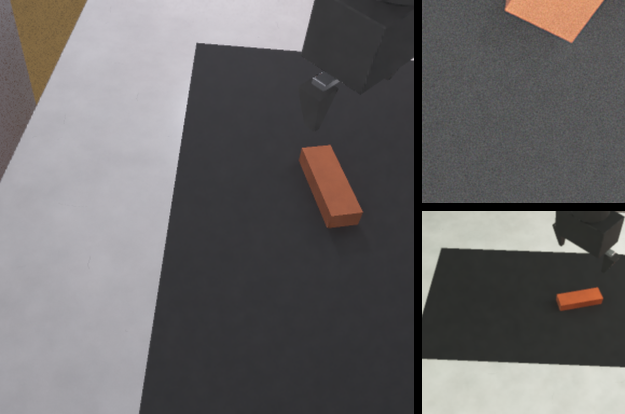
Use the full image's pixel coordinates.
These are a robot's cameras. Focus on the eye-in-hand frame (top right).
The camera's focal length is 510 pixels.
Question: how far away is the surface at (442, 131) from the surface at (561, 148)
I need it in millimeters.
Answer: 70

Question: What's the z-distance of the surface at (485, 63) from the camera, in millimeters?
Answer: 262

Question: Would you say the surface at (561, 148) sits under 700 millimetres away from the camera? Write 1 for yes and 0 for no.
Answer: 1

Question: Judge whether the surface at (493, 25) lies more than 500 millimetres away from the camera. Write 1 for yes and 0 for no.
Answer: 0

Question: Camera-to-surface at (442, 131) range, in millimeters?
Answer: 297

